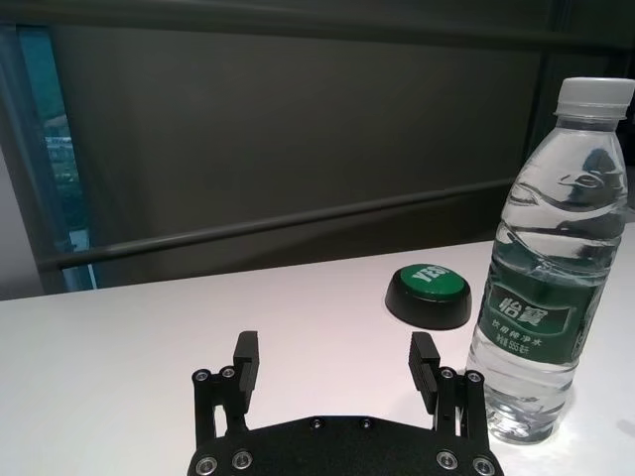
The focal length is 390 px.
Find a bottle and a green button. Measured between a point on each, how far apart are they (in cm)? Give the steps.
Bottle: at (559, 235), depth ~ 18.1 cm
Green button: at (433, 282), depth ~ 37.9 cm
Gap across the image ~ 4.5 cm
Depth gap = 37.9 - 18.1 = 19.8 cm
Total distance = sqrt(gap across the image**2 + depth gap**2) = sqrt(4.5**2 + 19.8**2) = 20.3 cm
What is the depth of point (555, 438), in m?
0.254
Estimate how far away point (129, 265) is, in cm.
82.4
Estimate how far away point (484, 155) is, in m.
1.183
